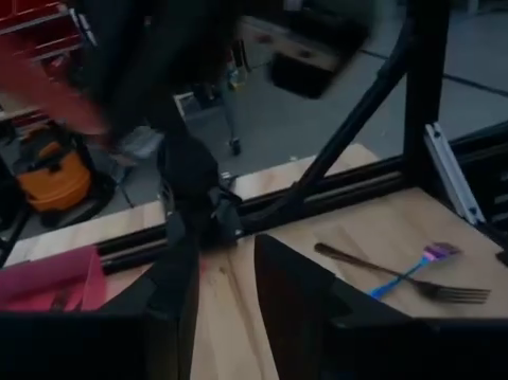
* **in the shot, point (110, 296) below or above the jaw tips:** below
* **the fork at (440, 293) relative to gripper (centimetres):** 25.9 to the right, 18.6 down, 23.0 forward
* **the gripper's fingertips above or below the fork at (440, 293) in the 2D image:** above
